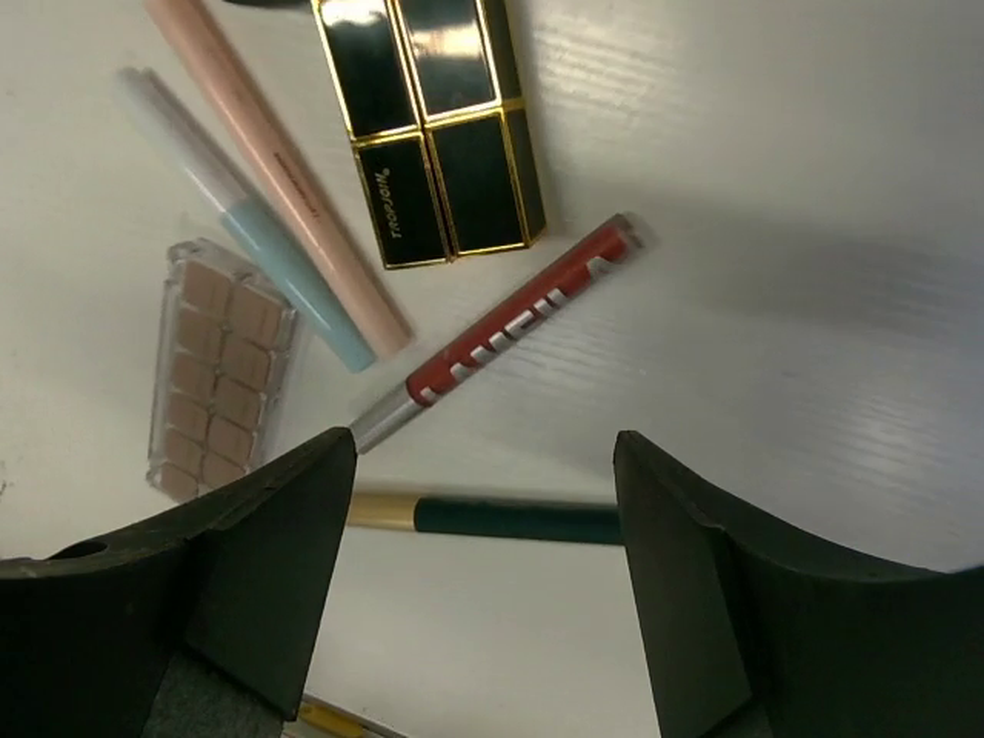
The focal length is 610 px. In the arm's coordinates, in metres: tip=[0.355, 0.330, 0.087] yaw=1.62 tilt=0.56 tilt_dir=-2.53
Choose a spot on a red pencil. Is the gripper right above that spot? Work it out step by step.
Red pencil: at (500, 326)
Spot straight below the gripper: (547, 353)
Error right in the image ≈ -0.013 m
Error up in the image ≈ 0.011 m
Image right, in the arm's axes = (cos(yaw), sin(yaw)) = (cos(1.62), sin(1.62)) = (-0.049, 0.999)
Image up, in the arm's axes = (-sin(yaw), cos(yaw)) = (-0.999, -0.049)
Move = error right · image right + error up · image up = -0.013 · (-0.049, 0.999) + 0.011 · (-0.999, -0.049) = (-0.010, -0.014) m
Target = tip + move = (0.355, 0.330) + (-0.010, -0.014) = (0.345, 0.316) m
Distance to move = √((-0.010)² + (-0.014)²) = 0.017 m
Lined up (within 0.02 m)? 0.017 < 0.02, so yes
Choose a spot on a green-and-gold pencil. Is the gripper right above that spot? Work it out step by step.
Green-and-gold pencil: at (492, 518)
Spot straight below the gripper: (547, 353)
Error right in the image ≈ -0.017 m
Error up in the image ≈ -0.067 m
Image right, in the arm's axes = (cos(yaw), sin(yaw)) = (cos(1.62), sin(1.62)) = (-0.049, 0.999)
Image up, in the arm's axes = (-sin(yaw), cos(yaw)) = (-0.999, -0.049)
Move = error right · image right + error up · image up = -0.017 · (-0.049, 0.999) + (-0.067) · (-0.999, -0.049) = (0.068, -0.014) m
Target = tip + move = (0.355, 0.330) + (0.068, -0.014) = (0.423, 0.316) m
Distance to move = √(0.068² + (-0.014)²) = 0.069 m
Lined up (within 0.02 m)? 0.069 ≥ 0.02, so no
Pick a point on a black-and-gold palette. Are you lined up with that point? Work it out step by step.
Black-and-gold palette: at (438, 129)
Spot straight below the gripper: (547, 353)
Error right in the image ≈ -0.026 m
Error up in the image ≈ 0.070 m
Image right, in the arm's axes = (cos(yaw), sin(yaw)) = (cos(1.62), sin(1.62)) = (-0.049, 0.999)
Image up, in the arm's axes = (-sin(yaw), cos(yaw)) = (-0.999, -0.049)
Move = error right · image right + error up · image up = -0.026 · (-0.049, 0.999) + 0.070 · (-0.999, -0.049) = (-0.069, -0.029) m
Target = tip + move = (0.355, 0.330) + (-0.069, -0.029) = (0.286, 0.301) m
Distance to move = √((-0.069)² + (-0.029)²) = 0.075 m
Lined up (within 0.02 m)? 0.075 ≥ 0.02, so no
